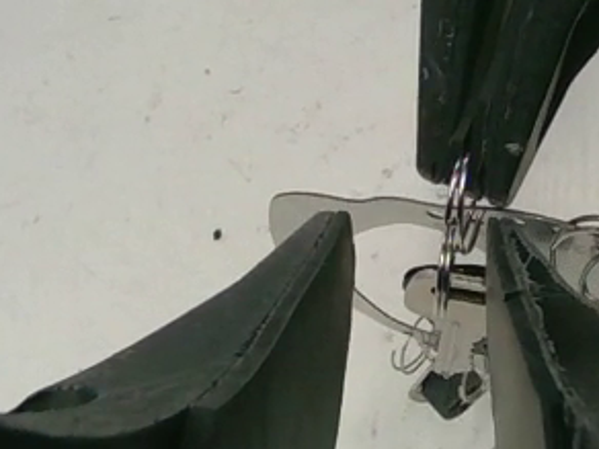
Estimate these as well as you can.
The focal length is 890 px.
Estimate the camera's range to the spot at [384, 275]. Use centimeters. Roughly 44.0 cm.
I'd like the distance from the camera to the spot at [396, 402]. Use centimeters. Roughly 41.0 cm.
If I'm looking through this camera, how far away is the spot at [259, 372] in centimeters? About 8.5 cm from the camera.
